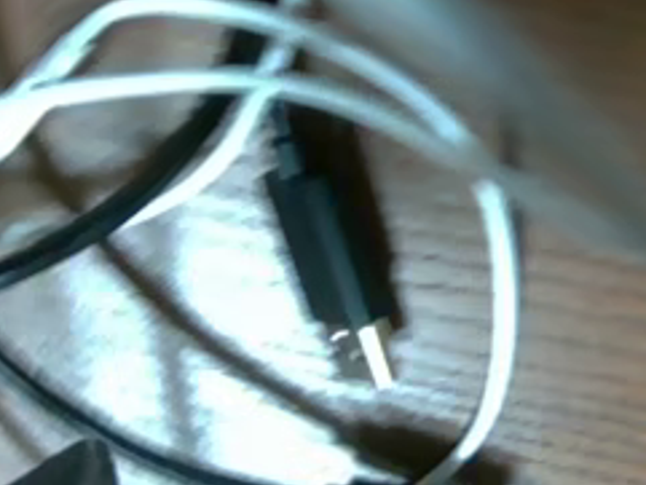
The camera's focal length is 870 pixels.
- Tell me the distance between the camera and the point at (550,430). Report lengths in mm. A rough figure will do.
- 160 millimeters
- Tell me the distance between the camera and the point at (274,317). Report lengths in mm. A rough figure will do.
- 159 millimeters
- Tell me the distance between the camera and the point at (266,387). Report lengths in mm. A rough figure will do.
- 164 millimeters
- Tell me the distance between the camera and the point at (9,424). Report lengths in mm. A rough figure will do.
- 172 millimeters
- Tell me the distance between the camera and the point at (100,328). Report lengths in mm. A rough figure will do.
- 164 millimeters
- Tell me the distance between the camera and the point at (368,183). Report lengths in mm. A rough figure will do.
- 150 millimeters
- Would you say the point at (30,349) sits under 100 millimeters away from the camera? Return a boolean.
- false
